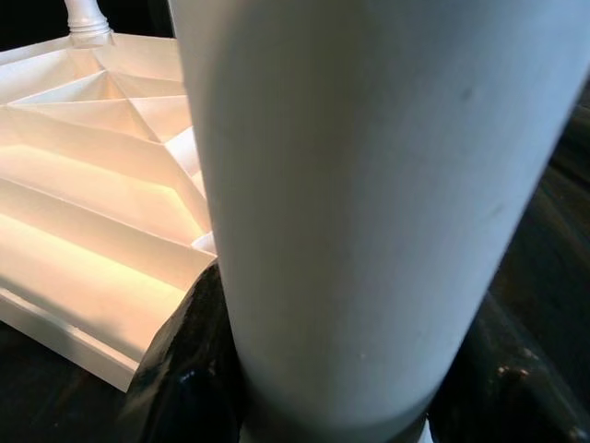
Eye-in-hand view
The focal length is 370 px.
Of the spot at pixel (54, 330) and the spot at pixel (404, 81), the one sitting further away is the spot at pixel (54, 330).
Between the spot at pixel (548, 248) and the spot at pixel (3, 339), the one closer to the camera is the spot at pixel (3, 339).
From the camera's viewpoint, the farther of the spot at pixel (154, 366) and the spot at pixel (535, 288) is the spot at pixel (535, 288).
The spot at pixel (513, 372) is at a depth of 5.5 cm.
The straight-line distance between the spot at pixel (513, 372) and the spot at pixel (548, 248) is 17.6 cm.
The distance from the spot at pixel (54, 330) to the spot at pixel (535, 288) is 21.6 cm.
